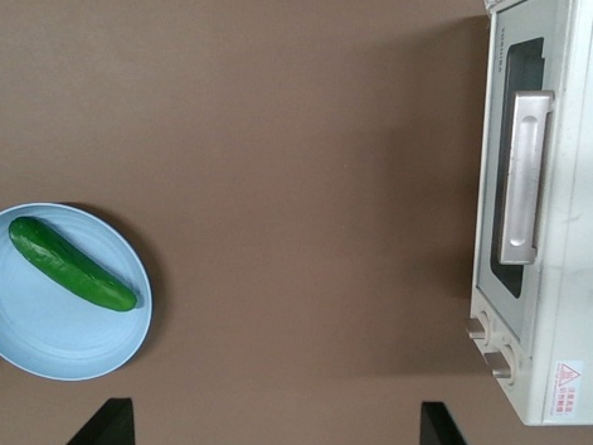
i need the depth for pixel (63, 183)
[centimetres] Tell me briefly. The depth of pixel (63, 183) is 57.0 centimetres.
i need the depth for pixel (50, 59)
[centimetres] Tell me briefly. The depth of pixel (50, 59) is 53.6 centimetres.
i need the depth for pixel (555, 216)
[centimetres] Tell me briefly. The depth of pixel (555, 216) is 35.1 centimetres.
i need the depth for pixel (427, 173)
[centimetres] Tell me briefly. The depth of pixel (427, 173) is 55.3 centimetres.
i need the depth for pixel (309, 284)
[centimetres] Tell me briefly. The depth of pixel (309, 284) is 59.3 centimetres.
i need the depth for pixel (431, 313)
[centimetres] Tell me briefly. The depth of pixel (431, 313) is 59.7 centimetres.
